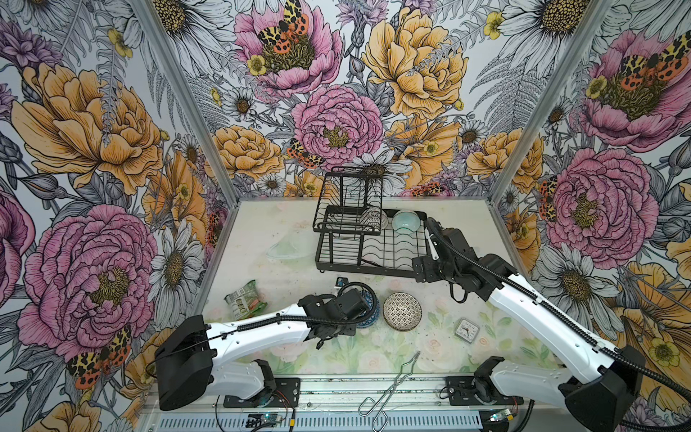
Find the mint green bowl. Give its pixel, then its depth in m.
(400, 223), 1.095 m
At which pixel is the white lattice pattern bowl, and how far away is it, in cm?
(379, 220), 83.3 cm
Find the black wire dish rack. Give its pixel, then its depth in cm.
(352, 227), 87.0 cm
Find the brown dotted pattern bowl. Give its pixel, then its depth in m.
(402, 311), 0.876 m
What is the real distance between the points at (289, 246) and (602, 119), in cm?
105.4
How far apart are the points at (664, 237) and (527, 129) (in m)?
0.556
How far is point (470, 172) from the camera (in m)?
1.176
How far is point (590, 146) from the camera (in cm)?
77.7
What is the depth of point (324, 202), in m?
0.883
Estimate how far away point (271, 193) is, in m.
1.265
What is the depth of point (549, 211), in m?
0.939
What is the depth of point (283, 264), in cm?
102.9
